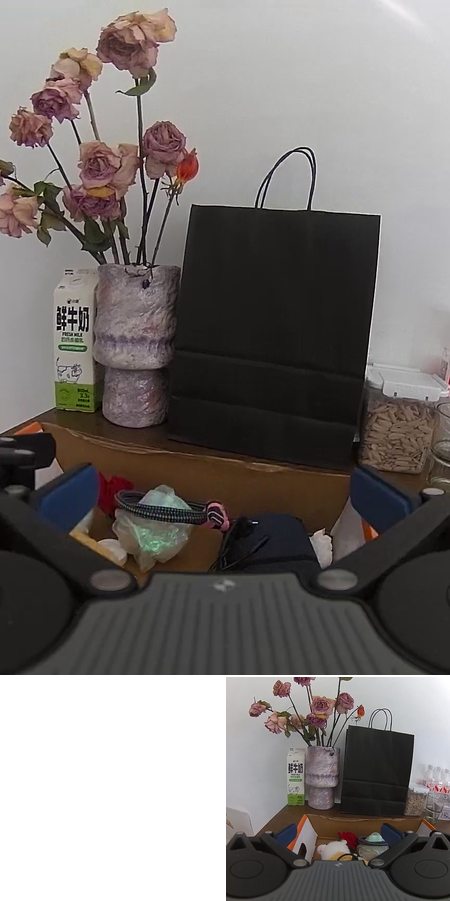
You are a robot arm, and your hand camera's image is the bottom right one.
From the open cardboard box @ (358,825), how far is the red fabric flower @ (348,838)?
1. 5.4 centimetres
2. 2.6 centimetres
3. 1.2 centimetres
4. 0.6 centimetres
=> 1
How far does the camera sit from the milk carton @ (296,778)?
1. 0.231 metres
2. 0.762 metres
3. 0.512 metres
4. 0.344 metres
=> 3
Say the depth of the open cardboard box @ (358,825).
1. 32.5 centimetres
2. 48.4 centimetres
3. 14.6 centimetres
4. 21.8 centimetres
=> 1
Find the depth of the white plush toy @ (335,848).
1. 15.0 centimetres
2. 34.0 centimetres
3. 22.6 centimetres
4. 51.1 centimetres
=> 3
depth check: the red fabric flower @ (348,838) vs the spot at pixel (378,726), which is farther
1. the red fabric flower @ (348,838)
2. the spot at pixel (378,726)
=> 2
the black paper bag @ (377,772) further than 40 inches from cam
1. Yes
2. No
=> 2
